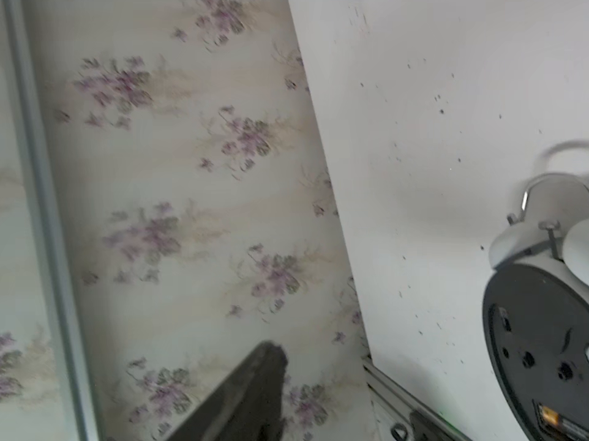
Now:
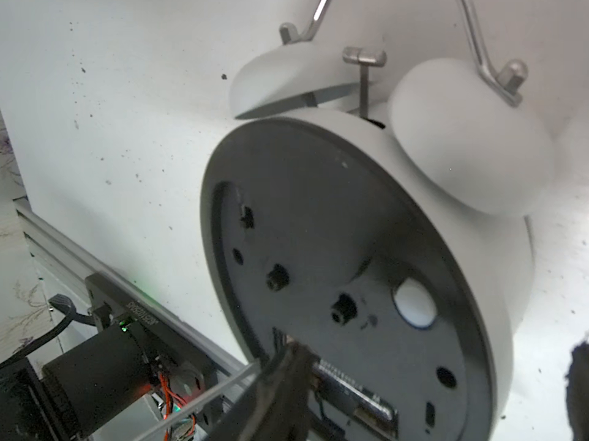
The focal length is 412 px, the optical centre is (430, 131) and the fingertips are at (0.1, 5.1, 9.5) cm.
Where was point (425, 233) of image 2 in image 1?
out of view
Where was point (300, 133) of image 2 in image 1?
[525, 270]
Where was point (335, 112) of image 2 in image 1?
[540, 257]
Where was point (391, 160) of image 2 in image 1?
[568, 278]
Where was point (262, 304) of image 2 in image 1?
[523, 384]
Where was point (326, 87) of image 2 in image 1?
[534, 244]
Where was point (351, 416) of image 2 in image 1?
out of view
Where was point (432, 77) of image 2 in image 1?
[582, 230]
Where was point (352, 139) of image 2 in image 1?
[548, 269]
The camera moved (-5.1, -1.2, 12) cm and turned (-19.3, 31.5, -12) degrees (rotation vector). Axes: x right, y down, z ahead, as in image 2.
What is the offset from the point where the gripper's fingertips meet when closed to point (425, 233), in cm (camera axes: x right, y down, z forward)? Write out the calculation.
In image 1: out of view, so can't triangulate
Depth by eye ~ 9.3 cm
Right of the camera = (x - centre x) * depth / focal length = (425 - 430) * 9.3 / 412 = -0.1 cm
Down from the camera = (y - centre y) * depth / focal length = (233 - 131) * 9.3 / 412 = 2.3 cm
Offset = (right, down, depth) - fingertips = (-0.1, 2.3, 9.3) - (0.1, 5.1, 9.5) = (-0.2, -2.8, -0.2) cm
Would closing now pinch that exact spot? no
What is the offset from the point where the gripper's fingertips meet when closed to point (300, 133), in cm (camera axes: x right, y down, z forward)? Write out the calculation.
In image 1: (525, 270)
Lens distortion: small, but non-square pixels can throw off triangulation
Depth by eye ~ 10.8 cm
Right of the camera = (x - centre x) * depth / focal length = (300 - 430) * 10.8 / 412 = -3.4 cm
Down from the camera = (y - centre y) * depth / focal length = (133 - 131) * 10.8 / 412 = 0.1 cm
Offset = (right, down, depth) - fingertips = (-3.4, 0.1, 10.8) - (0.1, 5.1, 9.5) = (-3.5, -5.0, 1.3) cm
Would closing now pinch that exact spot? no
